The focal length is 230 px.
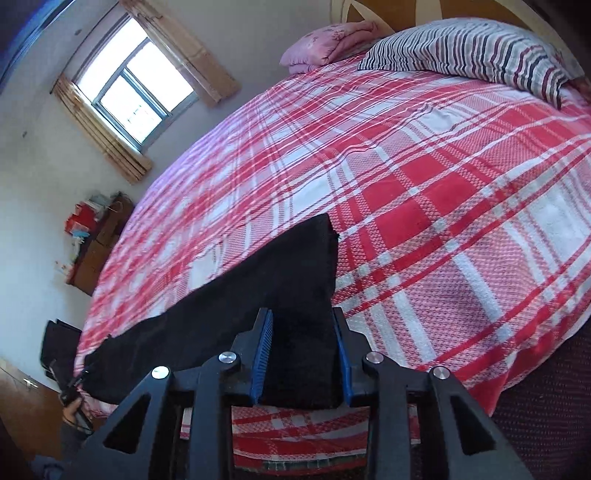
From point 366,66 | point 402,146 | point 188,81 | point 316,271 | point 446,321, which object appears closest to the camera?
point 446,321

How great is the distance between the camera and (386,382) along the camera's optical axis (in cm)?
6.1

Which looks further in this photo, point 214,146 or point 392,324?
point 214,146

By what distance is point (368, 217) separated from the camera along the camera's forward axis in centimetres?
15.5

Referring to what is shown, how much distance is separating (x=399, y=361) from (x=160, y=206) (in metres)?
0.904

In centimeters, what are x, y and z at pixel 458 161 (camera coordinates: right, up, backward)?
(12.0, 6.9, -12.7)

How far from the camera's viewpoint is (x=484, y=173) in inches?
4.08

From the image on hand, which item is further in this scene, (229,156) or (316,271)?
(229,156)

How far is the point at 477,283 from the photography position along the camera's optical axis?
0.083m

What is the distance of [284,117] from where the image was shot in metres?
0.543

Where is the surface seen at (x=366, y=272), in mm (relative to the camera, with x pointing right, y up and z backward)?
(41, -11, -128)

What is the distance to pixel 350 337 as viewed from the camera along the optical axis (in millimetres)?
89

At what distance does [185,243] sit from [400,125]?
0.411 metres

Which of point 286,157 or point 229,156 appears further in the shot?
point 229,156

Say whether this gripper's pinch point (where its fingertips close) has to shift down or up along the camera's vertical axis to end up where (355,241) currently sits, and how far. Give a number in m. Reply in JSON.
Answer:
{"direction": "up", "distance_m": 0.045}

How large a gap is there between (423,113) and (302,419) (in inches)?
11.91

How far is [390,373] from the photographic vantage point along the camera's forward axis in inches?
2.58

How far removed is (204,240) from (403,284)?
0.321 metres

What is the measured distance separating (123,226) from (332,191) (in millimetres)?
2893

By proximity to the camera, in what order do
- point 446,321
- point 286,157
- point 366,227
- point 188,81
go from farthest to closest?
point 188,81 → point 286,157 → point 366,227 → point 446,321

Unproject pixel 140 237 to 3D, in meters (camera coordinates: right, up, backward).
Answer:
(-0.589, 0.061, -0.703)

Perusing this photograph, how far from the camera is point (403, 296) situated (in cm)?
10.8

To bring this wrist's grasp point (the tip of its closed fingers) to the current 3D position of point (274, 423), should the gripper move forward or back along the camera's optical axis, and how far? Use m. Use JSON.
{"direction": "back", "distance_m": 0.026}

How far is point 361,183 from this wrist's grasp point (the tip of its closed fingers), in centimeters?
12.6

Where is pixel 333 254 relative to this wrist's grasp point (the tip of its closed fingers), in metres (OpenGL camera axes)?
(0.022, 0.036, -0.012)

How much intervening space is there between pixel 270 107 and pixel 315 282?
2.765ft

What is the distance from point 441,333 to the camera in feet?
0.281
